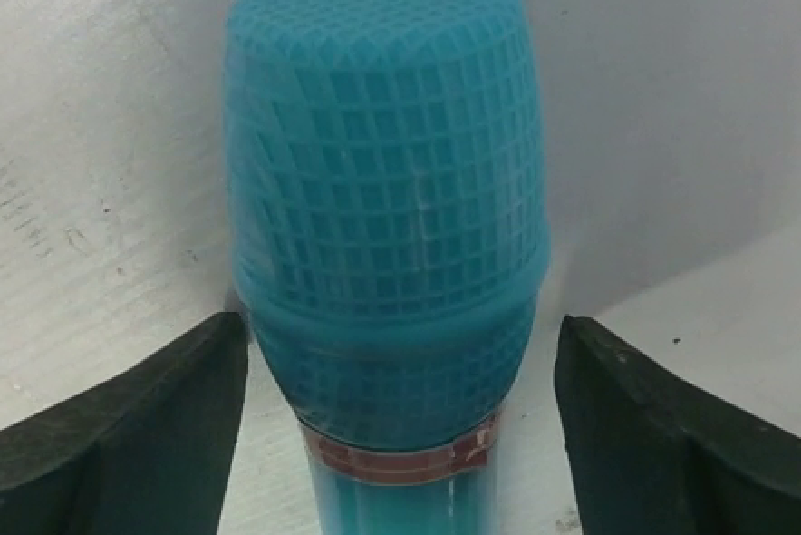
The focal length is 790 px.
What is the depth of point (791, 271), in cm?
15.0
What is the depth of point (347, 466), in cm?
11.4
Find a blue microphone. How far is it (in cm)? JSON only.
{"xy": [379, 82], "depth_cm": 8.3}
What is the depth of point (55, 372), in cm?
15.0
